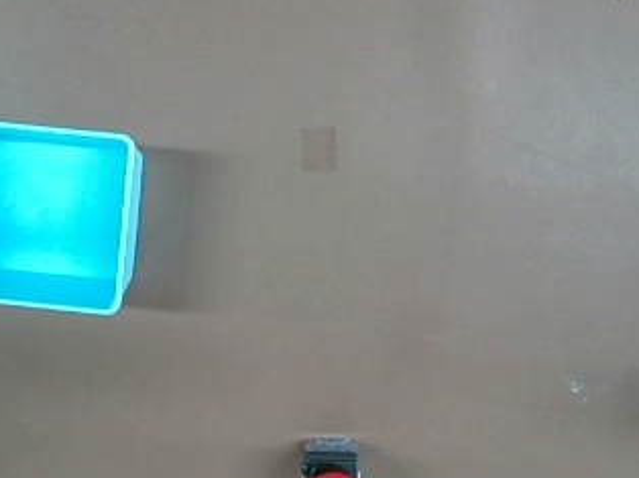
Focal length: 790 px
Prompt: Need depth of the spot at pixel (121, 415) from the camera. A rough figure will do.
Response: 55 cm

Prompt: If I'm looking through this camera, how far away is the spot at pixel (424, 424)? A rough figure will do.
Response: 56 cm

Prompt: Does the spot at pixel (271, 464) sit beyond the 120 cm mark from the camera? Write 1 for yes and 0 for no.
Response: 0

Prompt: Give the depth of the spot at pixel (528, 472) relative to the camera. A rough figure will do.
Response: 57 cm

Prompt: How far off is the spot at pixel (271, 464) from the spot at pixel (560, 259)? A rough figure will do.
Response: 25 cm

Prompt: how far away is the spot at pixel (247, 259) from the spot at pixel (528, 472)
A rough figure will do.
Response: 25 cm

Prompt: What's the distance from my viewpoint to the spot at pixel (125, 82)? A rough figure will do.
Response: 53 cm

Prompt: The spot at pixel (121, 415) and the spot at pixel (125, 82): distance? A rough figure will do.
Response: 23 cm

